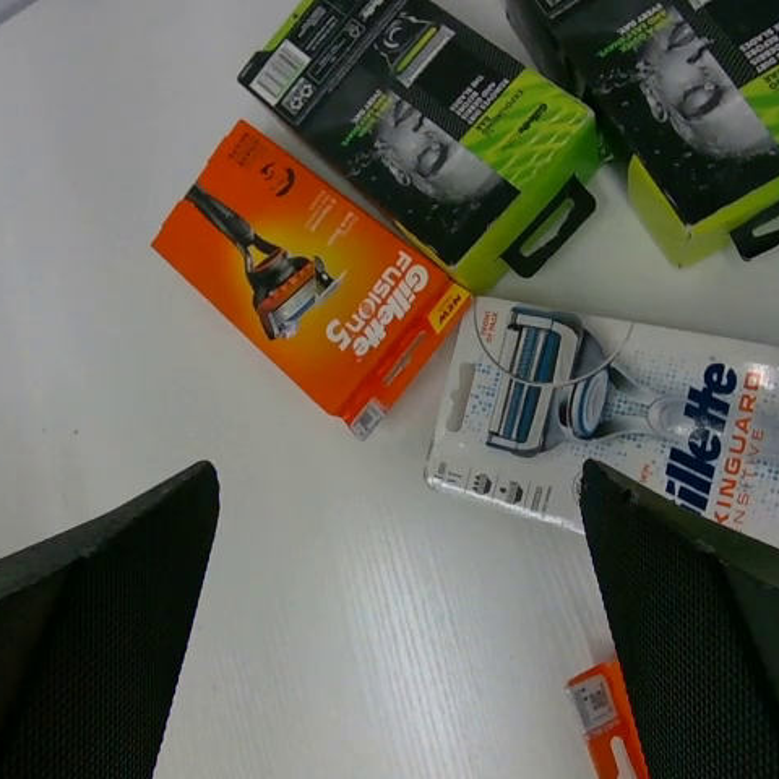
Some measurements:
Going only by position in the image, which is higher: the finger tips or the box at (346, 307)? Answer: the box at (346, 307)
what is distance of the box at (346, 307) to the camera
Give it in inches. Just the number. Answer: 14.0
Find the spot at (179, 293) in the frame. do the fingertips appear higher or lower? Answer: lower
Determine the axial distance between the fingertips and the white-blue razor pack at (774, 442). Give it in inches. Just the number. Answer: 3.2
